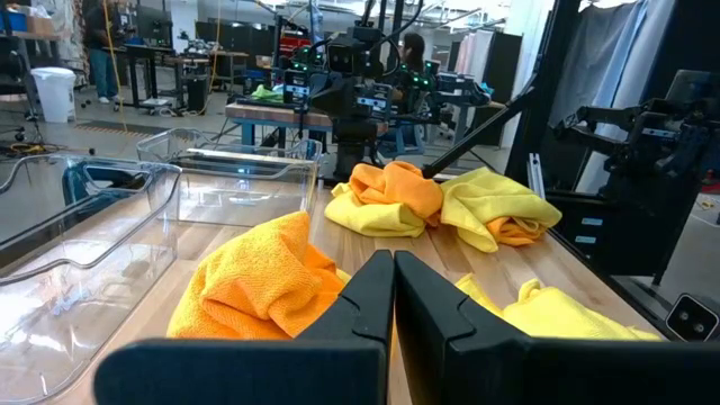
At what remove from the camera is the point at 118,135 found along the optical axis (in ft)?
12.57

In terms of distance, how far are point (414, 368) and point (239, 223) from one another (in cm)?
50.6

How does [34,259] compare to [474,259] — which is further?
[474,259]

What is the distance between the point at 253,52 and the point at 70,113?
212.4 cm

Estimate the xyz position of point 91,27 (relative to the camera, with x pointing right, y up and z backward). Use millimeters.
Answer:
(-3077, 2030, -4090)

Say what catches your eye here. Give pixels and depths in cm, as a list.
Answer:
- orange towel [264, 280]: 26.9 cm

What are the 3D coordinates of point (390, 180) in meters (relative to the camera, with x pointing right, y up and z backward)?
(0.044, 0.041, -0.573)

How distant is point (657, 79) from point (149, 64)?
5.00m

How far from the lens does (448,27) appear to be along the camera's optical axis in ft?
12.04

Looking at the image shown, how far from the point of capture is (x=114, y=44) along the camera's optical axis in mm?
4226

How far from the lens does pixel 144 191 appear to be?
0.56 meters

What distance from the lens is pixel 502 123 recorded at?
71.6cm

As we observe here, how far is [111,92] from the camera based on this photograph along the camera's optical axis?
4428 millimetres

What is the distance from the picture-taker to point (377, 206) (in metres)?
0.56

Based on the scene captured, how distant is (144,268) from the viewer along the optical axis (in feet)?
1.28

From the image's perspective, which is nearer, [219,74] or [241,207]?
[241,207]

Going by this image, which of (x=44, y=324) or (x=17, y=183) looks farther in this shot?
(x=17, y=183)

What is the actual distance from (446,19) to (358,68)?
11.774ft
